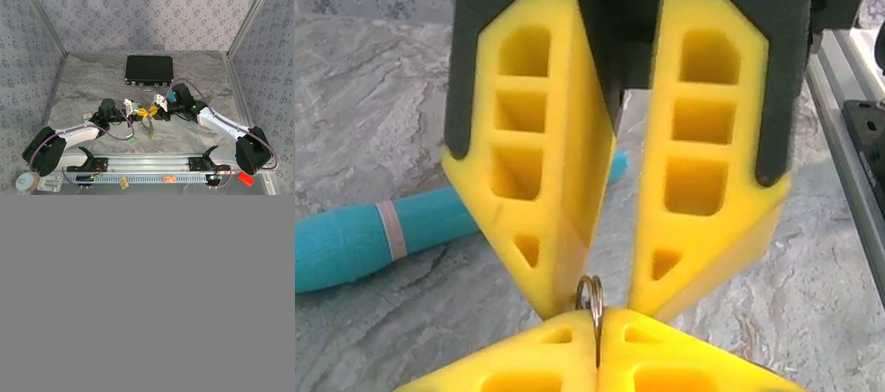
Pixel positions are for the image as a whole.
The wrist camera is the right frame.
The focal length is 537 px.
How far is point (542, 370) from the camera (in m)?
0.071
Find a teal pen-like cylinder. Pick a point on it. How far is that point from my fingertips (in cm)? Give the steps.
Where the fingertips would meet: at (593, 342), depth ≈ 9.3 cm
Teal pen-like cylinder: at (376, 243), depth ≈ 31.0 cm
Ahead = object depth − fingertip depth = 31.0 − 9.3 = 21.7 cm
Right of the fingertips ≈ -12.3 cm
Down from the fingertips ≈ 2.4 cm
Total distance = √(ahead² + right² + down²) = √(21.7² + (-12.3)² + 2.4²) = 25.1 cm
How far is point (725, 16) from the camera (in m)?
0.097
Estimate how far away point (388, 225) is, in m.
0.315
